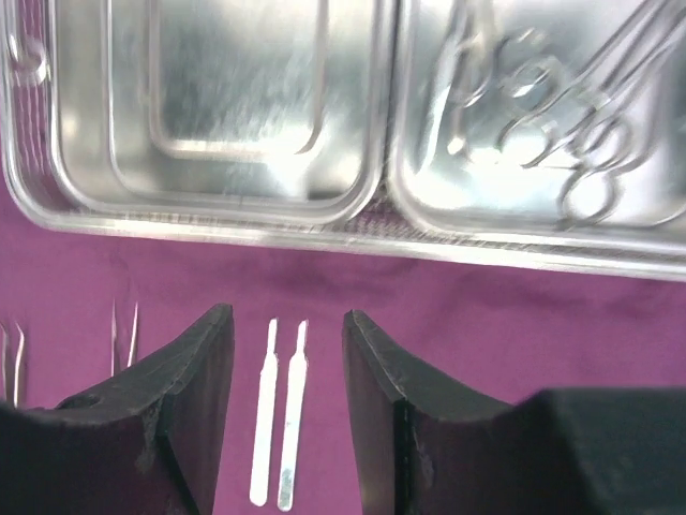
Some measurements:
**Guess how far pixel (443, 48) is from the lens. [millimeters] Just the number.**
236

**Find the distance between pixel (63, 177) and pixel (612, 161). [millimeters] Just the number.**
269

**Report the depth value at pixel (255, 192). [millimeters] Just the number.**
254

**Compute the depth of pixel (651, 167) in camera coordinates. [millimeters] Just the number.**
242

**Estimate the camera's range to pixel (26, 432). [millimeters] Just the number.**
37

**Tell me how far it is between pixel (255, 192) and pixel (475, 31). [millimeters] Just the number.**
137

**What depth does the camera see pixel (612, 161) at? [millimeters] Just the number.**
242

